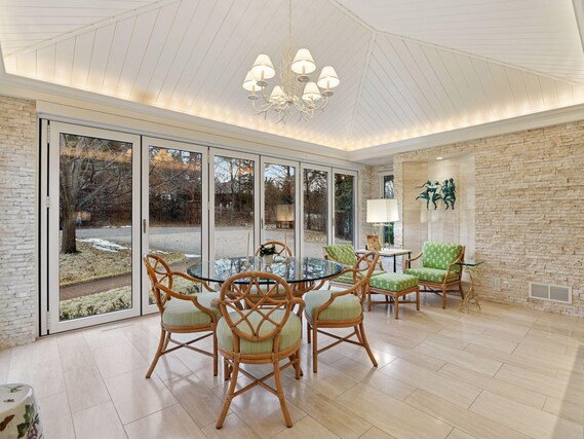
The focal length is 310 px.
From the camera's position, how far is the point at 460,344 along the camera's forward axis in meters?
3.10

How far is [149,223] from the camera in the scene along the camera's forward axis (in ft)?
13.3

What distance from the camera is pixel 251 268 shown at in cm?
286

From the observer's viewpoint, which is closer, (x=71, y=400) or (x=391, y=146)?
(x=71, y=400)

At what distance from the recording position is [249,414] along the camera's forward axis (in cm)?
204

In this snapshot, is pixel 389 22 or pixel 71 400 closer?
pixel 71 400

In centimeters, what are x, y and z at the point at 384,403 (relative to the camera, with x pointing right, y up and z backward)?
(65, -129, -214)

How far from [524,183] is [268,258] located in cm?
394

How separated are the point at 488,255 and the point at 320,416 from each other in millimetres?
4041

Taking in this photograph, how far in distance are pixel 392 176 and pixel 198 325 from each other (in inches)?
224

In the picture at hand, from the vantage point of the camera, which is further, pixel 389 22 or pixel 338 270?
pixel 389 22

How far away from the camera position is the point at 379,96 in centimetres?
489

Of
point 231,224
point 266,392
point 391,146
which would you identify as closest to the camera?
point 266,392

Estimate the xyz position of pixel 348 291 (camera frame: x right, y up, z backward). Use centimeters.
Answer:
(46, -59, -248)

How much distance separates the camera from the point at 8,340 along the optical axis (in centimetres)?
310

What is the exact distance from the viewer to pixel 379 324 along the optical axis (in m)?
3.70

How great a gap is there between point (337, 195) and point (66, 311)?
16.3 feet

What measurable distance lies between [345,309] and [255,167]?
10.6 feet

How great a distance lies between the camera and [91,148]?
3.66m

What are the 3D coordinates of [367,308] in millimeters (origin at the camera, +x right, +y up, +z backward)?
(1076, -1264, -4307)

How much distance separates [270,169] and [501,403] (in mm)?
4358

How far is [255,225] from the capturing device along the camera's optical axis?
5.15 meters

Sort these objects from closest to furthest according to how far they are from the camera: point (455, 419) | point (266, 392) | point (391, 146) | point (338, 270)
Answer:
point (455, 419) → point (266, 392) → point (338, 270) → point (391, 146)
